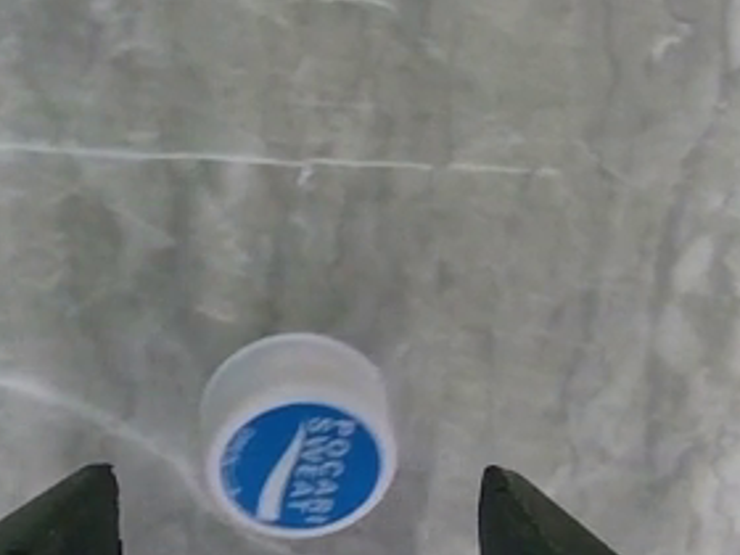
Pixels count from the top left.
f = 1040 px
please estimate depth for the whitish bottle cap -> 15.5cm
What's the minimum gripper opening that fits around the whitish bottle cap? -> 2.9cm
